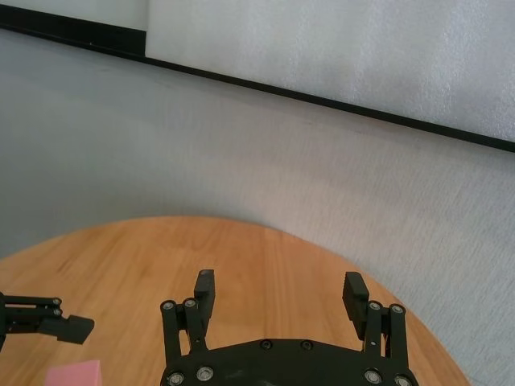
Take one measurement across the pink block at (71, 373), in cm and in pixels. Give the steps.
Actual size ≈ 3.2 cm
Edge pixels: (47, 373), (100, 373)
Size in pixels = 100 - 47 = 53 px
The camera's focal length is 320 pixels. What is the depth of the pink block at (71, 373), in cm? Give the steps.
Depth = focal length * actual size / size in pixels = 320 * 3.2 / 53 = 19.3 cm
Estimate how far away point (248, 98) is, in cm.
54.5
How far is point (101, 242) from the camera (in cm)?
47.2
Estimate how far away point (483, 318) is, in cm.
46.4
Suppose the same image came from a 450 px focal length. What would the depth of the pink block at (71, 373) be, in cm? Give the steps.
Depth = focal length * actual size / size in pixels = 450 * 3.2 / 53 = 27.2 cm
